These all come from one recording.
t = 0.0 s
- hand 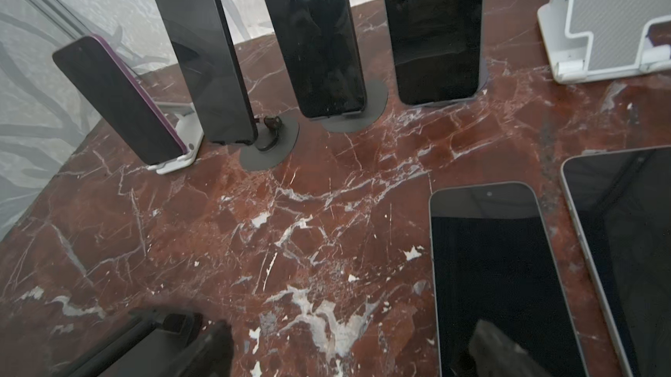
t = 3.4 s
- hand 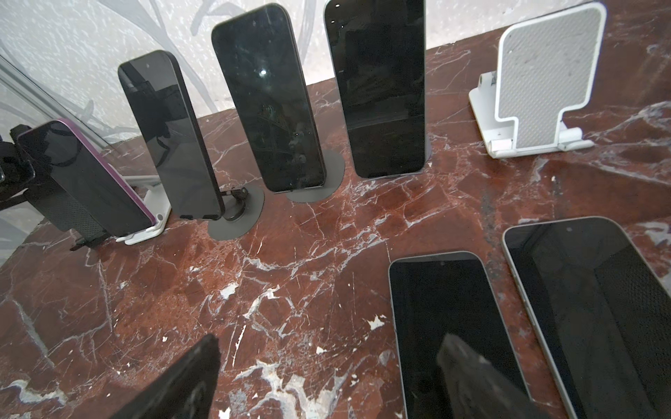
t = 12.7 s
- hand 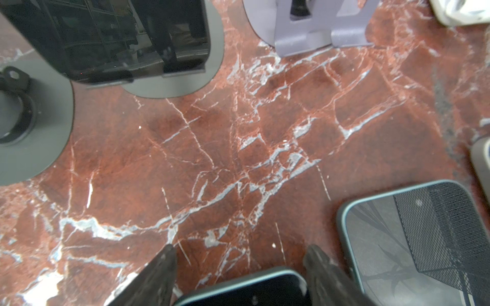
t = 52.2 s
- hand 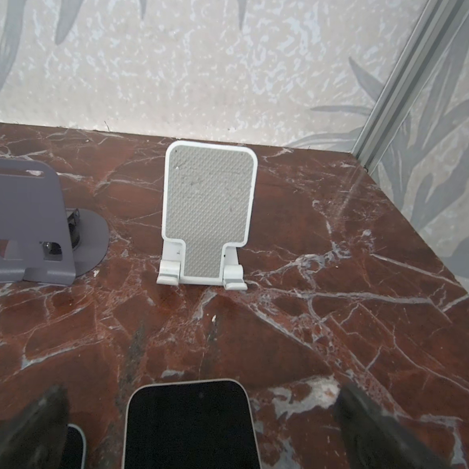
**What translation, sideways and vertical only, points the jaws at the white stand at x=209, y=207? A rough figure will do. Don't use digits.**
Ten millimetres right; nineteen millimetres up

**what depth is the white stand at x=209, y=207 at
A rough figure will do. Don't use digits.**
Two hundred millimetres

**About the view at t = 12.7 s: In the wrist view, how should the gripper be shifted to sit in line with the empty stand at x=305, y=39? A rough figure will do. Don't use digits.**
Forty-four millimetres right; ninety-nine millimetres up

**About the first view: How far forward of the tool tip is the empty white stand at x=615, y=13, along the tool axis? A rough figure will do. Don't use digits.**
One hundred fifty-eight millimetres

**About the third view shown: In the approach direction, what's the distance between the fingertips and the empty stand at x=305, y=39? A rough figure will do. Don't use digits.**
Sixty-five millimetres

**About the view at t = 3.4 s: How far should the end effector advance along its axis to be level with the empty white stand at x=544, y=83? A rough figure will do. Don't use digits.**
One hundred fifty-five millimetres

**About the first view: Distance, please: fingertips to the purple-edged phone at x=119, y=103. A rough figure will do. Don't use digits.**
Three hundred eighty-one millimetres

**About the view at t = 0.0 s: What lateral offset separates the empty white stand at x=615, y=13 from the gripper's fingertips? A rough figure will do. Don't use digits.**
One hundred ninety-six millimetres right

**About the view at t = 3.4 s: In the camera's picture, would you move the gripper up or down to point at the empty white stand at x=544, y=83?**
Up

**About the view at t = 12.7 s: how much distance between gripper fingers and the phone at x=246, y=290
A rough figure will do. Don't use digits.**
Seventeen millimetres

